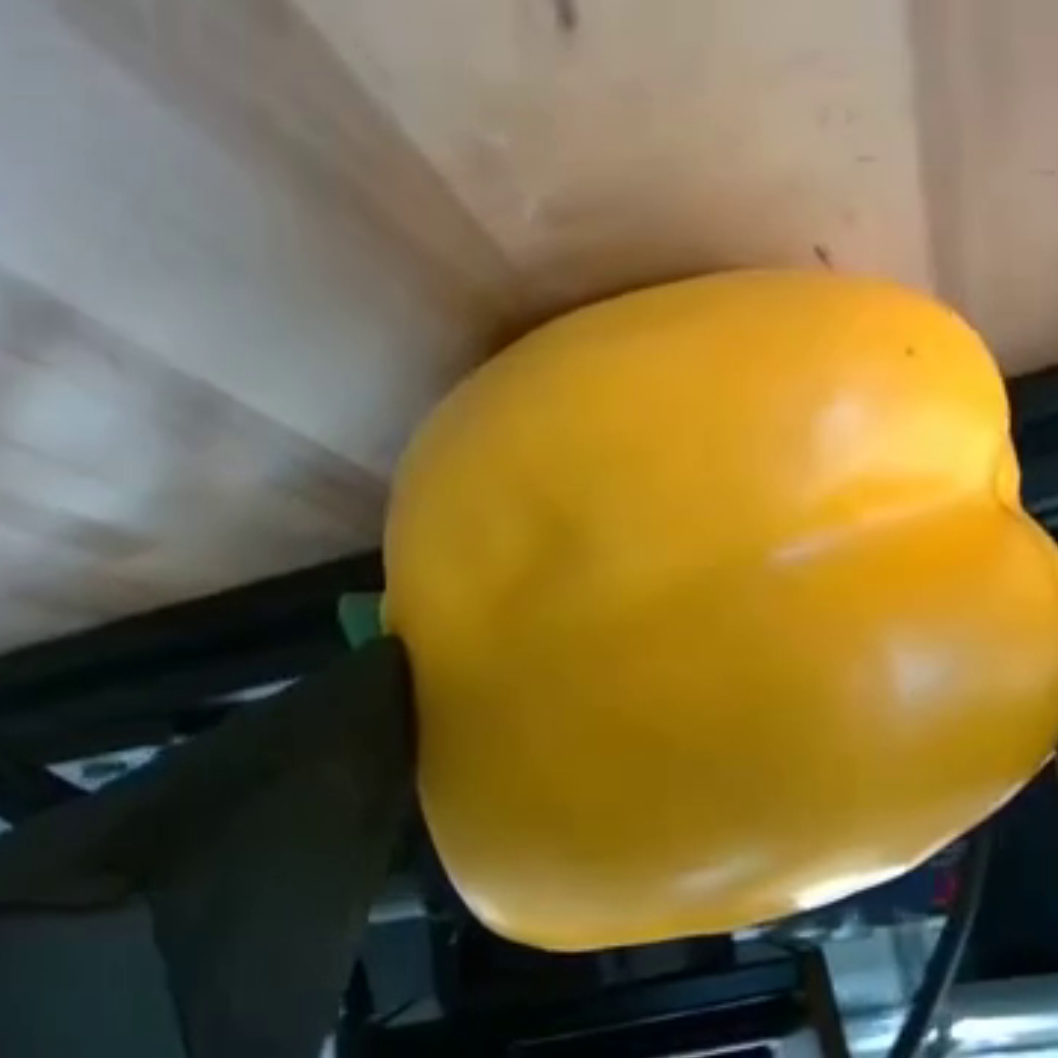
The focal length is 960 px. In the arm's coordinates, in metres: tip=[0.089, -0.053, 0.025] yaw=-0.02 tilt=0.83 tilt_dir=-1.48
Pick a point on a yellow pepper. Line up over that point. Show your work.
Yellow pepper: pixel (726, 602)
Where the gripper would land: (710, 357)
Gap right in the image ≈ -0.005 m
Gap up in the image ≈ 0.025 m (measured parallel to the ground, though from here the point appears below the landing spot)
Image right, in the arm's axes = (cos(yaw), sin(yaw)) = (cos(-0.02), sin(-0.02)) = (1.000, -0.020)
Image up, in the arm's axes = (-sin(yaw), cos(yaw)) = (0.020, 1.000)
Move = gap right × image right + gap up × image up = -0.005 × (1.000, -0.020) + 0.025 × (0.020, 1.000) = (-0.005, 0.025) m
New position = tip + move = (0.089, -0.053) + (-0.005, 0.025) = (0.084, -0.028) m
Distance to move = √((-0.005)² + 0.025²) = 0.025 m
Lined up before moving (within 0.02 m)? 0.025 ≥ 0.02, so no
